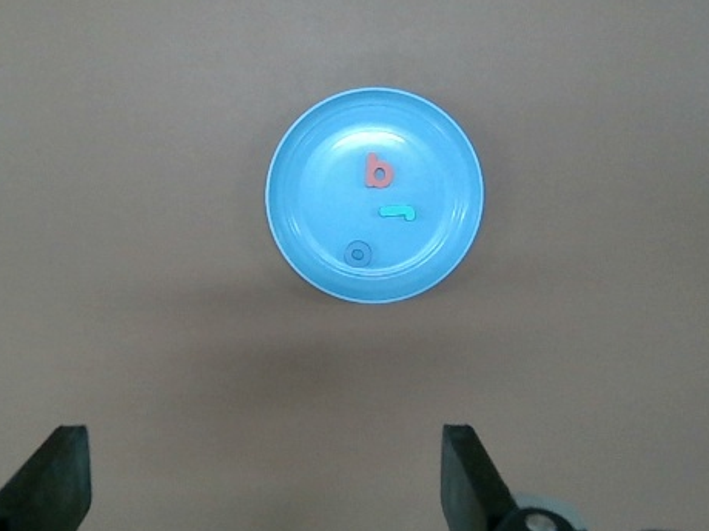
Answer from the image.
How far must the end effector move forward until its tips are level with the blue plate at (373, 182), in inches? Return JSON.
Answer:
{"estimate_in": 15.8}
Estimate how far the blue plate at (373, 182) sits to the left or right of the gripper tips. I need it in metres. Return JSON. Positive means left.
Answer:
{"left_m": -0.073}
